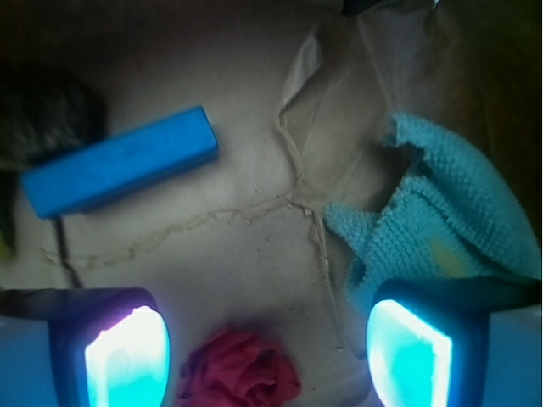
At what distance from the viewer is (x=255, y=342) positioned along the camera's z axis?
102 mm

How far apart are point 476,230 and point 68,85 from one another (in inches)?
5.34

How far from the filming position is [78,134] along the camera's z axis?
0.091m

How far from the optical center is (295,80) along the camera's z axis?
9.5 centimetres

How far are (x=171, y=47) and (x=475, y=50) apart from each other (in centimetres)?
11.0

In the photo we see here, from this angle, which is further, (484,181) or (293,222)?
(293,222)

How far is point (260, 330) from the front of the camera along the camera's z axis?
0.122 meters

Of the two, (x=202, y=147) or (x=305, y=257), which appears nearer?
(x=202, y=147)

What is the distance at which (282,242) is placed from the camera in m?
0.122

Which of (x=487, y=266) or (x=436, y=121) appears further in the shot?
(x=436, y=121)

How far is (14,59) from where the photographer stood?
0.280ft

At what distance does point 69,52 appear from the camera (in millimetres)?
94

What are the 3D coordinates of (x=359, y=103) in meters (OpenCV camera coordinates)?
(0.042, -0.043, 0.115)

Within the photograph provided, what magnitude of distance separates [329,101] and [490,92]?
0.058m

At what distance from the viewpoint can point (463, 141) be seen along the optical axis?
0.258 ft

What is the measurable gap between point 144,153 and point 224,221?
45mm

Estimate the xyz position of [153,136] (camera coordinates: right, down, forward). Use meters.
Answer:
(-0.032, -0.022, 0.085)

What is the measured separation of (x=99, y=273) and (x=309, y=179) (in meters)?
0.095

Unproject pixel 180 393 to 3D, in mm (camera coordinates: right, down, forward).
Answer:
(-28, 66, 95)

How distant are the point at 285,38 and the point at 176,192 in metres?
0.078

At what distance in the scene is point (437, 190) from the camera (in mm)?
87
